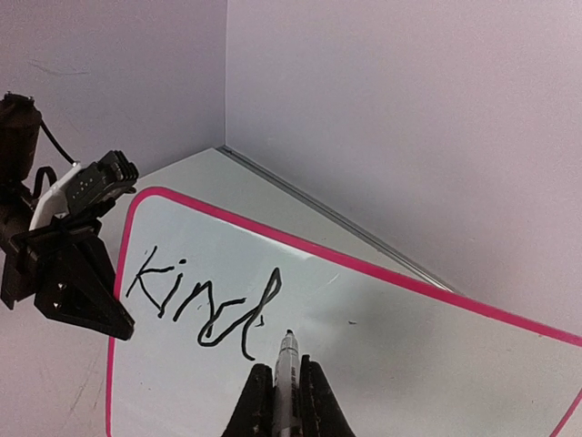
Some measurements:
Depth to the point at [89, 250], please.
The depth of the point at [89, 250] is 8.6 inches.
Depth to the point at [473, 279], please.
The depth of the point at [473, 279] is 18.2 inches.
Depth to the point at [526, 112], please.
The depth of the point at [526, 112] is 12.0 inches.
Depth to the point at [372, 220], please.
The depth of the point at [372, 220] is 22.7 inches.
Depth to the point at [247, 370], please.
The depth of the point at [247, 370] is 7.3 inches.
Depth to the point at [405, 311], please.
The depth of the point at [405, 311] is 6.4 inches.
